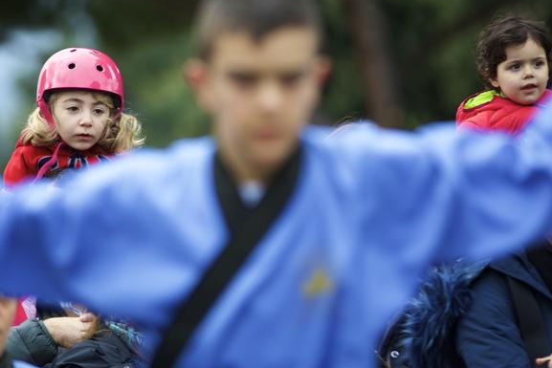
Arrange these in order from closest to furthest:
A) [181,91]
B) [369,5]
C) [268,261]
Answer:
[268,261] < [369,5] < [181,91]

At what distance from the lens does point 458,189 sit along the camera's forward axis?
6933mm

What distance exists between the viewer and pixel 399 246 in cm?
689

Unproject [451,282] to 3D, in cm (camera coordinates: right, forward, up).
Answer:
(67, 1082, -38)

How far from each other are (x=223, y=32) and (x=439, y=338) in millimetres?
4312

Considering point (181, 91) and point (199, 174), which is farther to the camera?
point (181, 91)

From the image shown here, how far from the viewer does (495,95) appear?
1233cm

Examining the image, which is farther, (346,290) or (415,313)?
(415,313)

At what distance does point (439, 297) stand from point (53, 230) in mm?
4022

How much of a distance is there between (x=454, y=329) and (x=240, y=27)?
4392mm

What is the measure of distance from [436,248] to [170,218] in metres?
0.69

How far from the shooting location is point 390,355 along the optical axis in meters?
11.9

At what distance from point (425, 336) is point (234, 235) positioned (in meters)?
4.36

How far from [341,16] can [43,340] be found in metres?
43.8

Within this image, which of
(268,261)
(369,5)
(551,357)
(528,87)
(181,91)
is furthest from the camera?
(181,91)

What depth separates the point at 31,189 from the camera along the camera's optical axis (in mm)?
7279

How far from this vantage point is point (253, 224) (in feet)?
21.6

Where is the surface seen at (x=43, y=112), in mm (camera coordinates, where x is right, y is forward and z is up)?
(-1051, 12804, 324)

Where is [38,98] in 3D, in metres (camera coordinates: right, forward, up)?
(-1.08, 12.85, 0.39)

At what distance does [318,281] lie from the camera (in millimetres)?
6628

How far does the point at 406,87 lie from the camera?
51.8 m

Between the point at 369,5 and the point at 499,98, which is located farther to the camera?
the point at 369,5

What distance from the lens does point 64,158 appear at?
12465 millimetres
